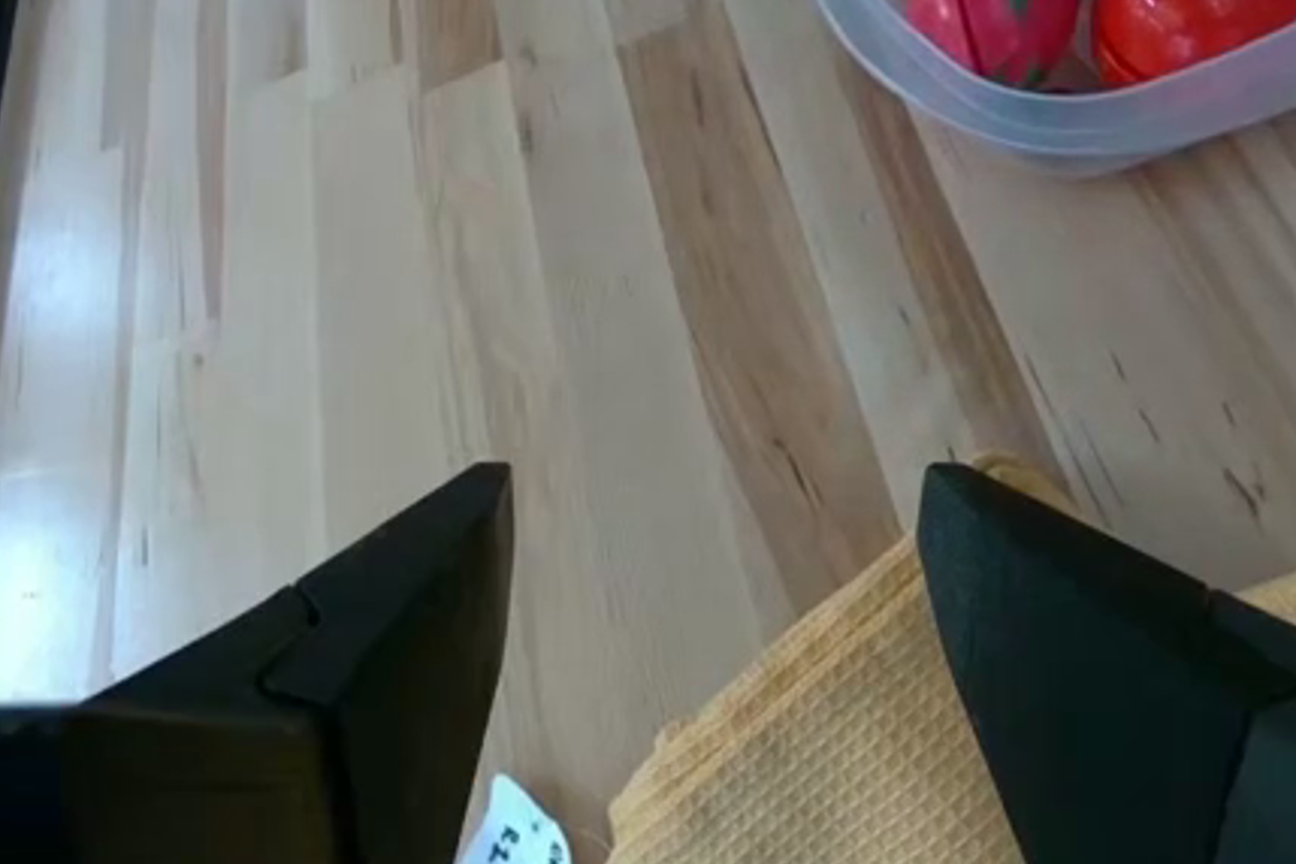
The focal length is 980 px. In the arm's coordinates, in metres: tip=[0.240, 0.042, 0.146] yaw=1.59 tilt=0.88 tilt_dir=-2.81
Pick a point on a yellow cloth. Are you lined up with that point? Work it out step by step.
Yellow cloth: at (817, 777)
Spot straight below the gripper: (896, 673)
Gap right in the picture ≈ -0.020 m
Gap up in the picture ≈ -0.020 m
Picture right, in the arm's axes = (cos(yaw), sin(yaw)) = (cos(1.59), sin(1.59)) = (-0.019, 1.000)
Picture up, in the arm's axes = (-sin(yaw), cos(yaw)) = (-1.000, -0.019)
Move = gap right × picture right + gap up × picture up = -0.020 × (-0.019, 1.000) + (-0.020) × (-1.000, -0.019) = (0.020, -0.020) m
Goal = tip + move = (0.240, 0.042) + (0.020, -0.020) = (0.260, 0.022) m
Distance to move = √(0.020² + (-0.020)²) = 0.028 m
Lined up (within 0.02 m)? 0.028 ≥ 0.02, so no
